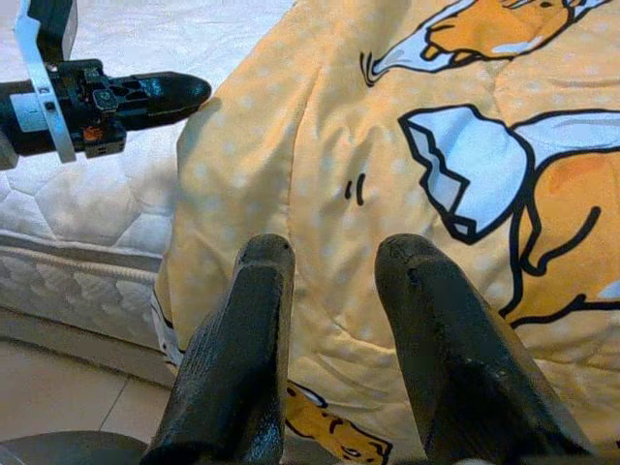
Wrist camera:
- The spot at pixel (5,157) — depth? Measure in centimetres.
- Somewhere near 23.6 cm.
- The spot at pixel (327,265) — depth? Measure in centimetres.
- Somewhere near 29.9 cm.
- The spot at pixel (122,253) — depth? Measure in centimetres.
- Somewhere near 41.8 cm.
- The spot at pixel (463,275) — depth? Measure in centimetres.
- Somewhere near 7.9 cm.
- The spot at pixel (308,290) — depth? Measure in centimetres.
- Somewhere near 31.1 cm.
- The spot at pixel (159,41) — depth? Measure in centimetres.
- Somewhere near 59.9 cm.
